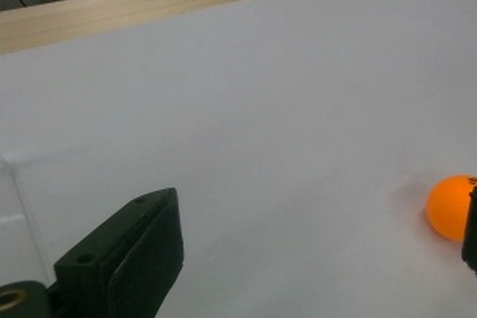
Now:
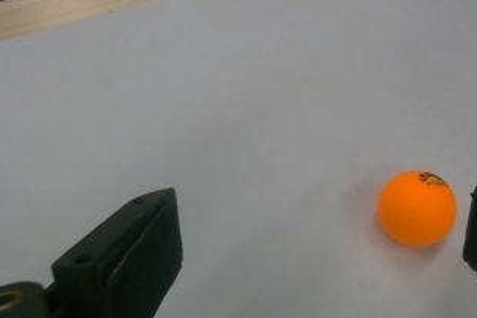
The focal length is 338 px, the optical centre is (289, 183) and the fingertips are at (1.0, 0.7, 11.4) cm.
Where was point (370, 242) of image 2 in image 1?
[415, 237]
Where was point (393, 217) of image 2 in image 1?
[442, 215]
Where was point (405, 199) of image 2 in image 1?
[454, 199]
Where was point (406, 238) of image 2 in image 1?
[451, 233]
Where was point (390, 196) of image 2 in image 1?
[440, 196]
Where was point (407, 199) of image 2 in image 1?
[457, 199]
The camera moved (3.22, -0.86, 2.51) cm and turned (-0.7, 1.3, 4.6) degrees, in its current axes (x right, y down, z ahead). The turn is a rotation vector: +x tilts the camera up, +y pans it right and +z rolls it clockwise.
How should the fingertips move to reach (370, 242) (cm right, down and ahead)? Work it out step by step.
Same point in image 1: (415, 237)
Lens distortion: small
Without the rotation = (415, 237) rotated by (0.7, -1.3, -4.6) degrees = (410, 222)
Disparity in x = 410 - 370 = 40 px
Pixels from centre = 410 - 289 = 121 px
Depth = (focal length * move right - pixels from centre * move ahead) / disparity = (338 * 3.22 - 121 * 2.51) / 40 = (1088.36 - 303.71) / 40 = 784.65 / 40 = 19.6 cm
Right of the camera = (x - centre x) * depth / focal length = (370 - 289) * 19.6 / 338 = 4.7 cm
Down from the camera = (y - centre y) * depth / focal length = (242 - 183) * 19.6 / 338 = 3.4 cm
Offset = (right, down, depth) - fingertips = (4.7, 3.4, 19.6) - (1.0, 0.7, 11.4) = (3.7, 2.7, 8.2) cm
Would the fingertips close on that exact spot? no
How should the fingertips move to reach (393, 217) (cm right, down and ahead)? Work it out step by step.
Same point in image 1: (442, 215)
Lens distortion: small
Without the rotation = (442, 215) rotated by (0.7, -1.3, -4.6) degrees = (435, 199)
Disparity in x = 435 - 393 = 42 px
Pixels from centre = 435 - 289 = 146 px
Depth = (focal length * move right - pixels from centre * move ahead) / disparity = (338 * 3.22 - 146 * 2.51) / 42 = (1088.36 - 366.46) / 42 = 721.9 / 42 = 17.2 cm
Right of the camera = (x - centre x) * depth / focal length = (393 - 289) * 17.2 / 338 = 5.3 cm
Down from the camera = (y - centre y) * depth / focal length = (217 - 183) * 17.2 / 338 = 1.7 cm
Offset = (right, down, depth) - fingertips = (5.3, 1.7, 17.2) - (1.0, 0.7, 11.4) = (4.3, 1.0, 5.8) cm
Would the fingertips close on that exact spot? no
